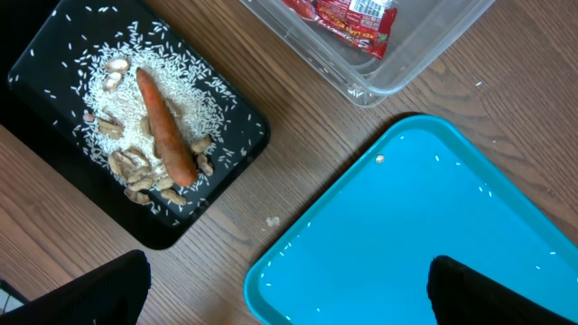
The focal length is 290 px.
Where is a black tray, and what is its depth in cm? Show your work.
Position in the image: (39, 73)
Endpoints: (51, 164), (174, 31)
Size in pixels = √((174 − 51)² + (164 − 31)²) = 181 px
Real size ≈ 19.3 cm
Depth = focal length × real size ÷ size in pixels = 290 × 19.3 ÷ 181 = 30.9 cm
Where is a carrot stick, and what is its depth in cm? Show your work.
Position in the image: (175, 153)
Endpoints: (137, 69), (189, 185)
Size in pixels = √((189 − 137)² + (185 − 69)²) = 127 px
Real size ≈ 13.3 cm
Depth = focal length × real size ÷ size in pixels = 290 × 13.3 ÷ 127 = 30.4 cm
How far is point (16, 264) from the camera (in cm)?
36.2
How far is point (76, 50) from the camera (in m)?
0.31
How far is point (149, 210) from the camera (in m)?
0.34
